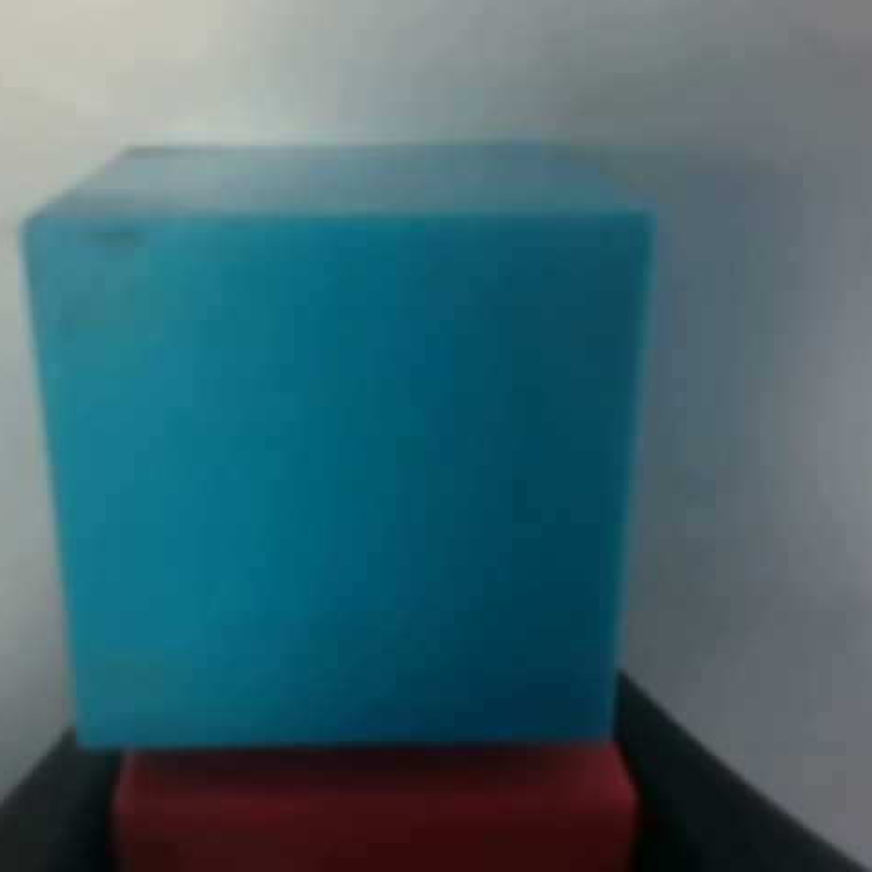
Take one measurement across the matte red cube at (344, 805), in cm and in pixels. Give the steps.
True size ≈ 4.1 cm
Endpoints: (113, 805), (636, 805)
Size in pixels = 636 − 113 = 523 px
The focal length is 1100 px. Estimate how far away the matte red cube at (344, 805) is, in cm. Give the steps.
Depth = focal length × true size / size in pixels = 1100 × 4.1 / 523 = 8.6 cm
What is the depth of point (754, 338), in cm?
11.5
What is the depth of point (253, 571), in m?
0.08
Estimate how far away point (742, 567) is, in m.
0.12
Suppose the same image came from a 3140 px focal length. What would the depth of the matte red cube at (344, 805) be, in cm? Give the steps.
Depth = focal length × true size / size in pixels = 3140 × 4.1 / 523 = 24.6 cm
